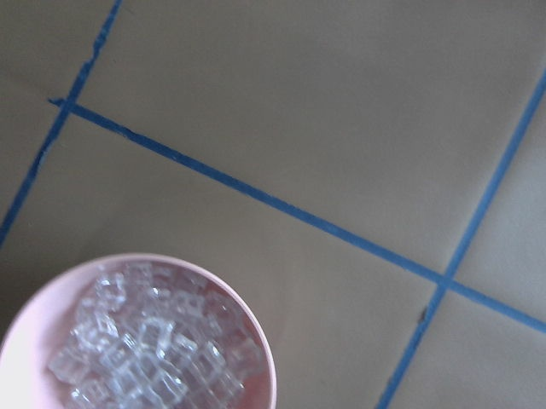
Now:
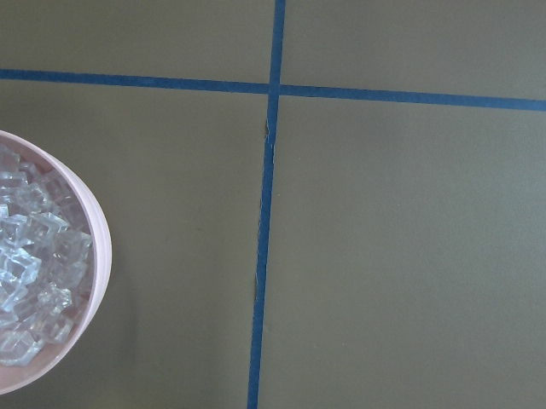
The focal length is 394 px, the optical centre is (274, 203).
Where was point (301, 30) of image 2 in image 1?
[491, 237]
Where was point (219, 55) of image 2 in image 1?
[407, 231]
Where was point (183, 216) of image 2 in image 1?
[315, 366]
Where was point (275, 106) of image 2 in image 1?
[439, 298]
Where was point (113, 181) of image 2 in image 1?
[263, 308]
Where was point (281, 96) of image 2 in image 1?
[448, 291]
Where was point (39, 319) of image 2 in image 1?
out of view
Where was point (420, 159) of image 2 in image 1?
out of view
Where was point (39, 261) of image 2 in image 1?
[189, 388]
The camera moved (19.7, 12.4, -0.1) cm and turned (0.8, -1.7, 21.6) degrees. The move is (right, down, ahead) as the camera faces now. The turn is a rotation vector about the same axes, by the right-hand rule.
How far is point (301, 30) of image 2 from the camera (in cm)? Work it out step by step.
Match in image 1: (491, 237)
Lens distortion: small
With the camera's turn undone = (491, 237) rotated by (-0.8, 1.7, -21.6) degrees = (504, 157)
Parallax in x = 504 - 301 = 203 px
Pixels from centre = 504 - 274 = 230 px
Depth = (focal length · move right - pixels from centre · move ahead) / parallax = (394 · 19.7 - 230 · (-0.1)) / 203 = (7761.8 - (-23)) / 203 = 7784.8 / 203 = 38.3 cm
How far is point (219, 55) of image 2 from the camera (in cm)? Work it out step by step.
Match in image 1: (407, 231)
Lens distortion: small
With the camera's turn undone = (407, 231) rotated by (-0.8, 1.7, -21.6) degrees = (422, 183)
Parallax in x = 422 - 219 = 203 px
Pixels from centre = 422 - 274 = 148 px
Depth = (focal length · move right - pixels from centre · move ahead) / parallax = (394 · 19.7 - 148 · (-0.1)) / 203 = (7761.8 - (-14.8)) / 203 = 7776.6 / 203 = 38.3 cm
